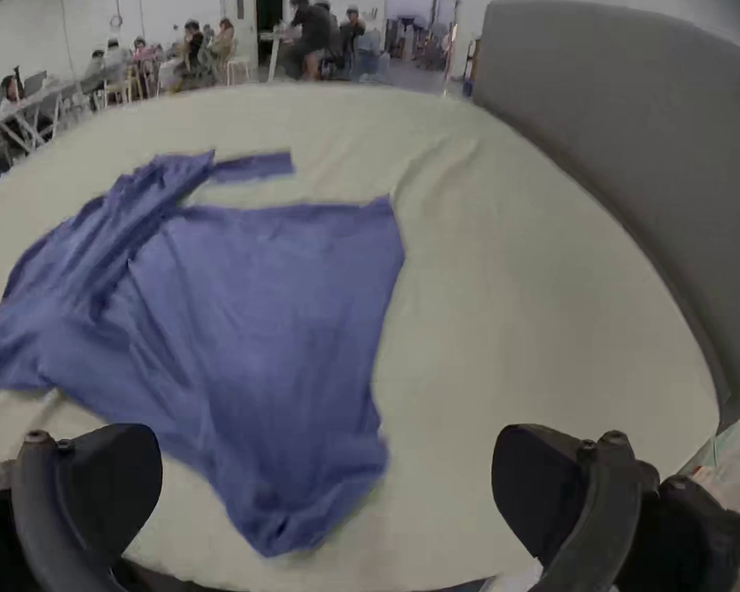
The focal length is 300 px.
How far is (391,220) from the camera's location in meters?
0.374

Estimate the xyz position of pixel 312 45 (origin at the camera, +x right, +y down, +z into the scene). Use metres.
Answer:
(-0.584, -3.059, 2.724)

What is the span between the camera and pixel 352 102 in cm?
83.6

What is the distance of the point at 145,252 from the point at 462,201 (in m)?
0.450

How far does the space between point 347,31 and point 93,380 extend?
5.152 metres

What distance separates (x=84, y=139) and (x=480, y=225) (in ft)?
4.081

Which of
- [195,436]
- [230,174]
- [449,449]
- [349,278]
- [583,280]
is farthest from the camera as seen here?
[230,174]

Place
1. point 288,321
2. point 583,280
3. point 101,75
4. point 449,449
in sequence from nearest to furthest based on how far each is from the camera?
point 449,449, point 288,321, point 583,280, point 101,75

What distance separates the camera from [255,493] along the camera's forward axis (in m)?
0.153

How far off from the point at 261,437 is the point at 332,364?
0.263 feet

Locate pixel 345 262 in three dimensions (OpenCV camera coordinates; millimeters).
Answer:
(-26, -35, 310)

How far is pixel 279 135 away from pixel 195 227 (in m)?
0.366

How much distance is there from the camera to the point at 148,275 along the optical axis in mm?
253

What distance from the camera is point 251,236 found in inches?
12.49

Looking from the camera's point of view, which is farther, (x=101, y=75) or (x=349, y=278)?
(x=101, y=75)

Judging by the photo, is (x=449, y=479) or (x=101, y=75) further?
(x=101, y=75)

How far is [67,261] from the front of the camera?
0.790 ft

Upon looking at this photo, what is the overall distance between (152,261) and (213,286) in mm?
91

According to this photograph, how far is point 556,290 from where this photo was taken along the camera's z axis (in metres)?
0.332

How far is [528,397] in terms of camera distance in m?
0.235

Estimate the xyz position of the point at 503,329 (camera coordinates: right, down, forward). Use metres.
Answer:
(0.135, 0.034, 0.283)

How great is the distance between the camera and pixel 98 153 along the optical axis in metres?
0.498
